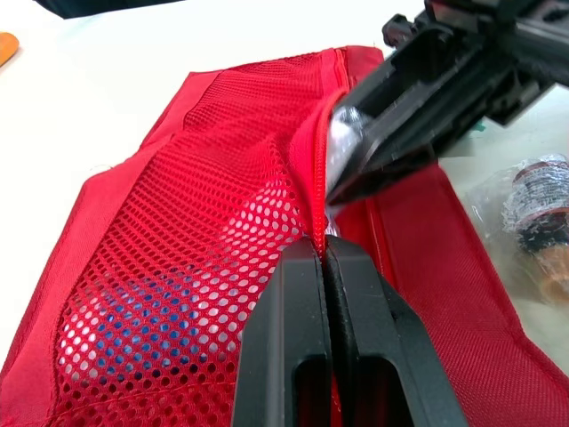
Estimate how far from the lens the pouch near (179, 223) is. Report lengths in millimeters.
approximately 140 millimeters
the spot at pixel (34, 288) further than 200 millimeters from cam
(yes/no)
no
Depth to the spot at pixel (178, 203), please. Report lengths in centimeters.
approximately 15.0 centimeters
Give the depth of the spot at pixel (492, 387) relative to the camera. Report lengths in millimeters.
approximately 114 millimeters
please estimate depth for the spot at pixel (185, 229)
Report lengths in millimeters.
approximately 136 millimeters
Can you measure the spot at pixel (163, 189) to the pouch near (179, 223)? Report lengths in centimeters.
approximately 2.6 centimeters
